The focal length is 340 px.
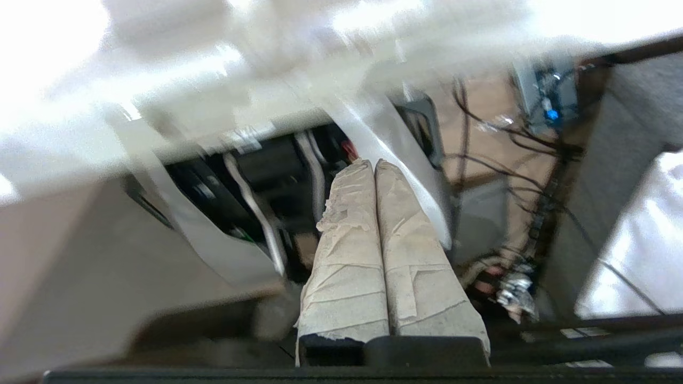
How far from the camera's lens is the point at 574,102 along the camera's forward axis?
0.671m

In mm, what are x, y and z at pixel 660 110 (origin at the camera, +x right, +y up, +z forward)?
(485, 124, 507)

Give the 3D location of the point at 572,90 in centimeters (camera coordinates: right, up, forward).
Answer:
(45.1, 19.8, 65.5)

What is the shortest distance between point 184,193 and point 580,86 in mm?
774

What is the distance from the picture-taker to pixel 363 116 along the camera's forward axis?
1.541ft

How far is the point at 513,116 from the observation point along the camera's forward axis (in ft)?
2.401

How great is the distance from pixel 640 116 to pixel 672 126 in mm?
61

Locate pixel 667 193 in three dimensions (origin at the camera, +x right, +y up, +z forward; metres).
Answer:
(0.479, -0.002, 0.490)

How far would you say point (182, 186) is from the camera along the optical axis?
58.3 centimetres

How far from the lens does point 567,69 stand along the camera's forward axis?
0.627m

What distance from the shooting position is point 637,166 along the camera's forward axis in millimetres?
554

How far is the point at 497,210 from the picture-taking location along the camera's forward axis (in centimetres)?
90.2

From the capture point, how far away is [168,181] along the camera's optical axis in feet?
1.900

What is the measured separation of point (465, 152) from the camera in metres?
0.796
